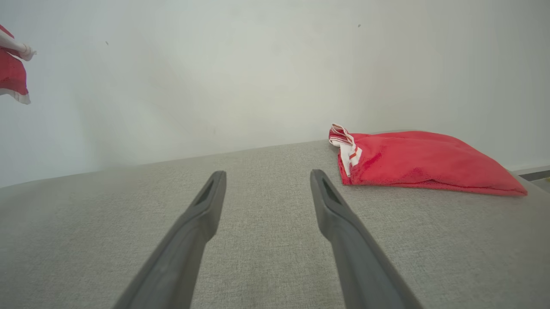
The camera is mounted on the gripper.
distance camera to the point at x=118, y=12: 42.5 cm.
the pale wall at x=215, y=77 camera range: 49.2 cm.
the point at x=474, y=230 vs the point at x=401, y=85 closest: The point at x=474, y=230.
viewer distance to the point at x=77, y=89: 49.2 cm.
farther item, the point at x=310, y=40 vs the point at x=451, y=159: The point at x=310, y=40.
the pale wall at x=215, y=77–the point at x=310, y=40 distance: 23.4 cm.
